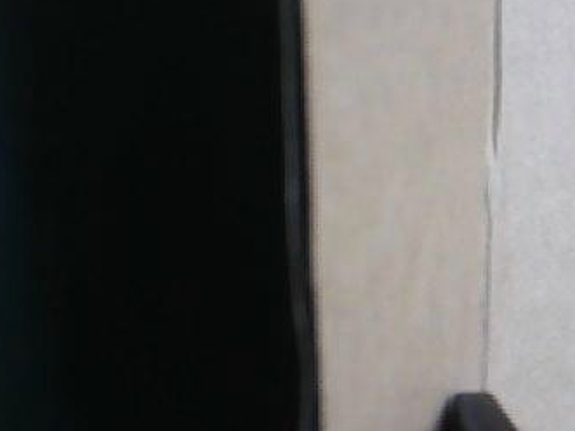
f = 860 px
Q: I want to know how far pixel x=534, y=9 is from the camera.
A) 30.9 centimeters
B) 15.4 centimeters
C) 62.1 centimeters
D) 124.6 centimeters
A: B
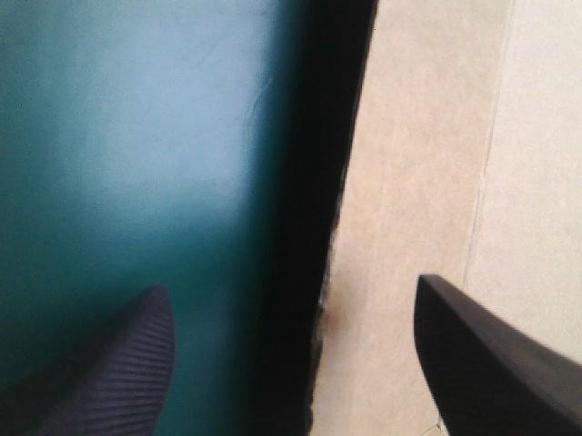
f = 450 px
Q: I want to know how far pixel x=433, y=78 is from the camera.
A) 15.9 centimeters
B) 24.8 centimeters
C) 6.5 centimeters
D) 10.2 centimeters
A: A
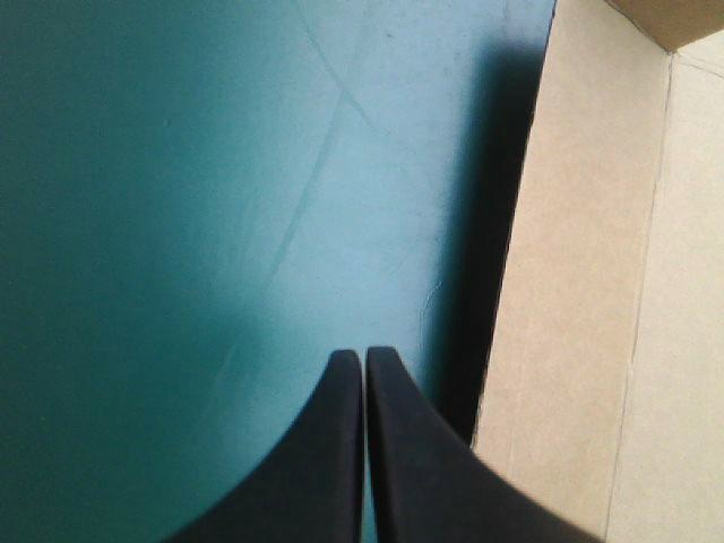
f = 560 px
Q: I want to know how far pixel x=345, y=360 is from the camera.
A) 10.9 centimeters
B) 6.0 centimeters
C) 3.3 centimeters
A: A
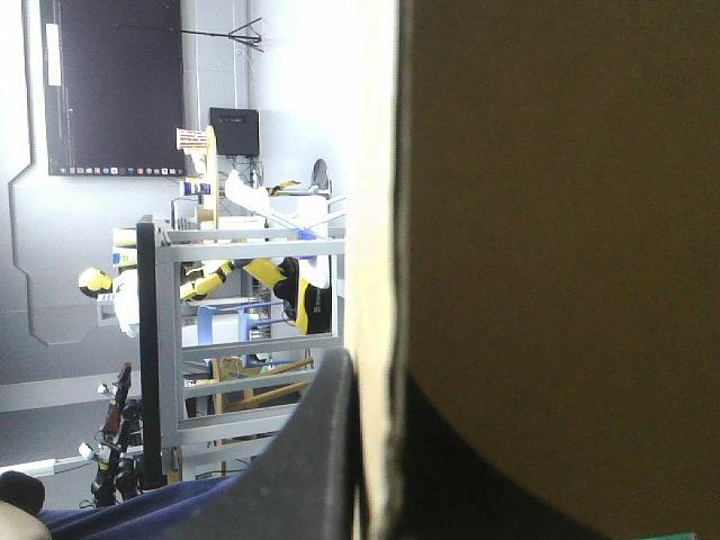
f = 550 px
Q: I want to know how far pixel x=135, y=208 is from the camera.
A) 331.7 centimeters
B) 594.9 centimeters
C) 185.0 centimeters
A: B
